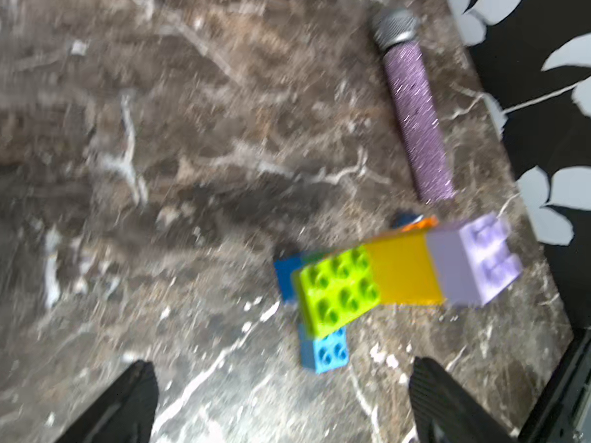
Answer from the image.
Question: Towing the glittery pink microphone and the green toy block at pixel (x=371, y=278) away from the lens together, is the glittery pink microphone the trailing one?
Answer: no

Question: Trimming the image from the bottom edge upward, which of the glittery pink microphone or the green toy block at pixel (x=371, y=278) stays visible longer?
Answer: the glittery pink microphone

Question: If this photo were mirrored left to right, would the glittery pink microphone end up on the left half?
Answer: yes

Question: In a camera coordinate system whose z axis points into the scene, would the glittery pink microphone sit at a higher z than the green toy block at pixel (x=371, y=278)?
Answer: yes

